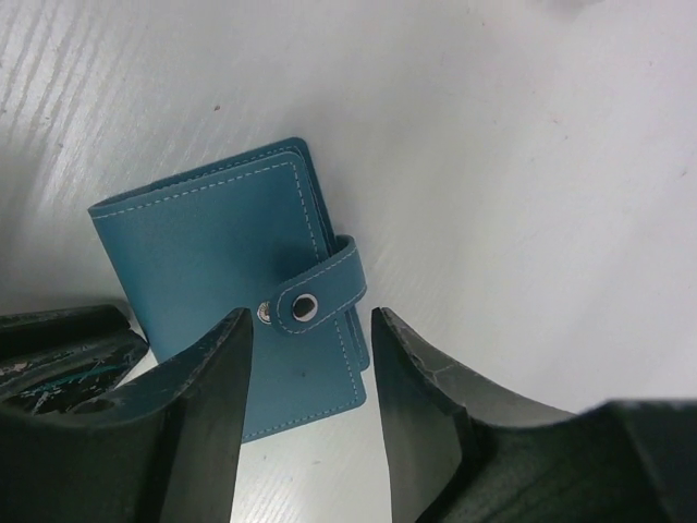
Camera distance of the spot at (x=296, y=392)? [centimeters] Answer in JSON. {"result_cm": 18.3}
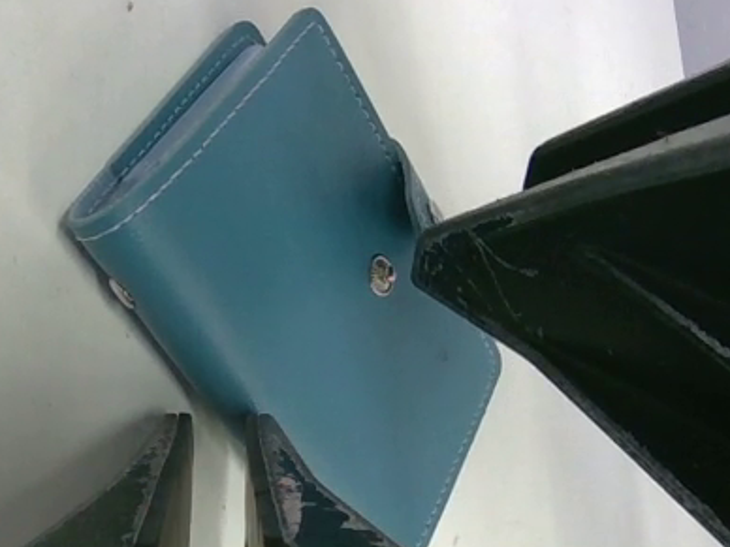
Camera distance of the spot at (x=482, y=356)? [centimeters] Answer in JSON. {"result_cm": 20.5}
